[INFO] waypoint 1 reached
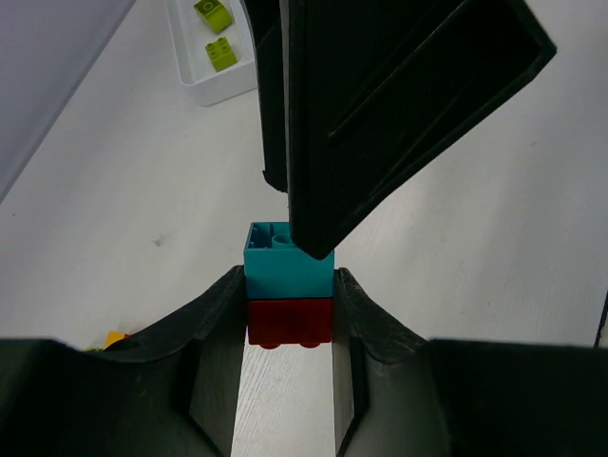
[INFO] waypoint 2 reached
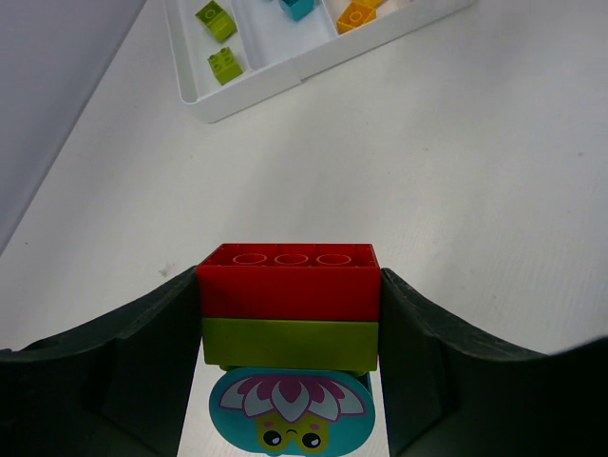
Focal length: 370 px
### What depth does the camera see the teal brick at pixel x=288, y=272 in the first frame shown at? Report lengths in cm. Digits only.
12.7

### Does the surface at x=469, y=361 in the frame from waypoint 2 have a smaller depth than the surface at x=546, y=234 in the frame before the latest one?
Yep

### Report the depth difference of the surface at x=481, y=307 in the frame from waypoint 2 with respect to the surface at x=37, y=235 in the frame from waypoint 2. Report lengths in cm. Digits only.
-17.3

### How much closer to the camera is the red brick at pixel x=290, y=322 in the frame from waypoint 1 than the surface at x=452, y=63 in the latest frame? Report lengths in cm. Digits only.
25.2

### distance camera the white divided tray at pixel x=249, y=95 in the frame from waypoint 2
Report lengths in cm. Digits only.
42.6

